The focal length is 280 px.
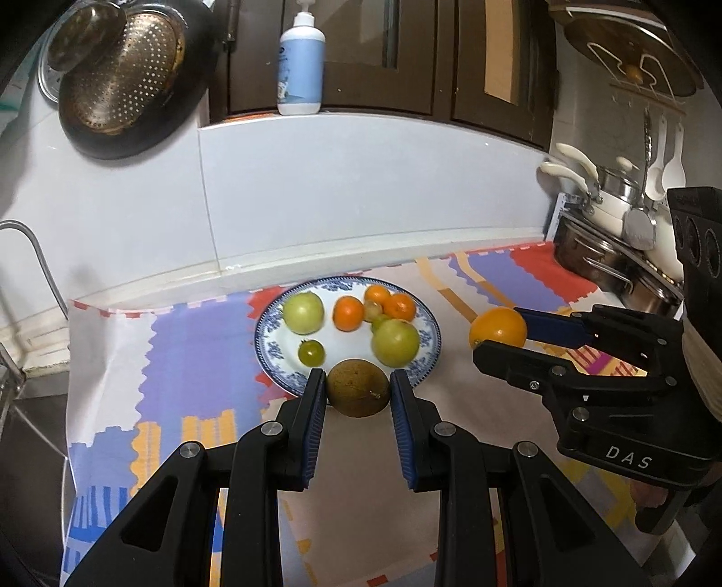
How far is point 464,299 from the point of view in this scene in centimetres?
40.2

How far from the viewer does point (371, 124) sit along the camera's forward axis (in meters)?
0.318

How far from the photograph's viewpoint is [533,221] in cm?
54.8

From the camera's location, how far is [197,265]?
1.128 ft

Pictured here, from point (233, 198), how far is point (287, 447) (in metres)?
0.331

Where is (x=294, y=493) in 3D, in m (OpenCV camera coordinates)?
(-0.050, 0.149, 0.181)

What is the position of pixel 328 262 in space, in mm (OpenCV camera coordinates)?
(-43, -66, 407)

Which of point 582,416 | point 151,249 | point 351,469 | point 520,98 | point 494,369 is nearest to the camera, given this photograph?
point 582,416

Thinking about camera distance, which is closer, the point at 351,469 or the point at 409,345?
the point at 351,469

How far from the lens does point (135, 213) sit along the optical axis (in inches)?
10.30

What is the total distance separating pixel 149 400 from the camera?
22.9 cm

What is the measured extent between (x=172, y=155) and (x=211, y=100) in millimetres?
109

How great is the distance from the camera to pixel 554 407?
0.085 meters

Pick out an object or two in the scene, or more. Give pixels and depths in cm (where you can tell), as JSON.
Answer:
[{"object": "brown round fruit", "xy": [357, 387], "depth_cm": 10.8}, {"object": "colourful cloth", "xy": [189, 361], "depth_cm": 28.1}, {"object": "strainer", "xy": [122, 77]}, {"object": "orange", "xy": [497, 328], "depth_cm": 13.4}, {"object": "soap bottle", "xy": [301, 63]}, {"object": "small green tomato", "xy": [311, 352], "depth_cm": 27.9}]

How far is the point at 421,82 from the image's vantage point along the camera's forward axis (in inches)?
13.72

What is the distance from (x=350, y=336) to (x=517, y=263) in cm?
41.0

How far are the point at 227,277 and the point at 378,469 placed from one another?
1.019 feet

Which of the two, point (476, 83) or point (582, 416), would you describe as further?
point (476, 83)
